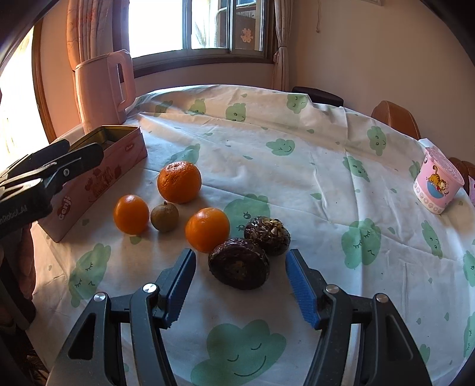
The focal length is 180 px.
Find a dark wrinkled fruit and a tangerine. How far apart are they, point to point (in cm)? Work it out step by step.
Dark wrinkled fruit: at (238, 263), depth: about 11.1 cm
Tangerine: at (207, 229), depth: about 12.6 cm
Offset in the image plane: about 2.9 cm
Depth offset = 12.6 - 11.1 = 1.5 cm
Total distance = sqrt(offset in the image plane^2 + depth offset^2) = sqrt(2.9^2 + 1.5^2) = 3.3 cm
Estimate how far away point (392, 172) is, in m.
0.239
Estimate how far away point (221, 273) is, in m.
0.115
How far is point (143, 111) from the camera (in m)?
0.385
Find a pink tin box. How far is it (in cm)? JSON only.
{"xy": [122, 144], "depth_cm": 19.9}
